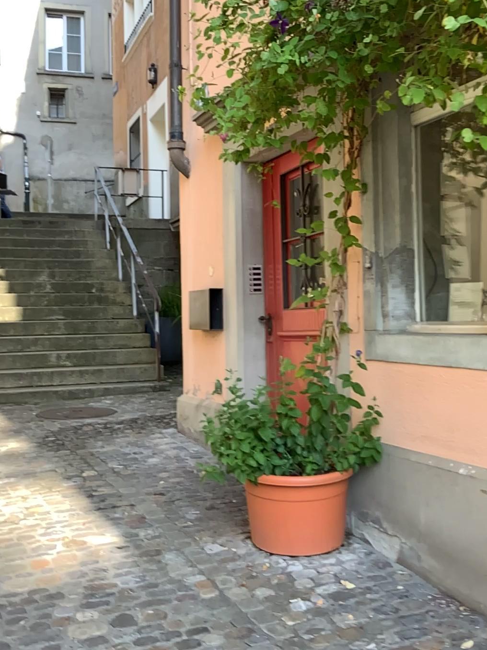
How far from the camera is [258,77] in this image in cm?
334

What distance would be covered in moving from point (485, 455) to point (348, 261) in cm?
114

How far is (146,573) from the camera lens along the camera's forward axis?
3193mm

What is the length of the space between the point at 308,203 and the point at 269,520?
191 centimetres

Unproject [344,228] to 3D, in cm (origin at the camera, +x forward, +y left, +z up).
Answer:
(358, -47, 45)

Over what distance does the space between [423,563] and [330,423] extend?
71cm

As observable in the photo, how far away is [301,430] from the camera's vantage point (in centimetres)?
356

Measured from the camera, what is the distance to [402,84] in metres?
2.42

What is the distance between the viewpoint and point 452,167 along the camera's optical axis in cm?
369

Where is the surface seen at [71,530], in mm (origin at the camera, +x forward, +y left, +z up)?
(3650, 811, -970)

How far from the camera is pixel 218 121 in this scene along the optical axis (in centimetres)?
325

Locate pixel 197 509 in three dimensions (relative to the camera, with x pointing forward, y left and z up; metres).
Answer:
(3.97, 0.24, -0.94)

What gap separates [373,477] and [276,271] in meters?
1.69

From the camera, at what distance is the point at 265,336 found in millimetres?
4910

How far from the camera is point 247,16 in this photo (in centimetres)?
327

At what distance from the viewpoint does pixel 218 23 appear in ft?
10.8
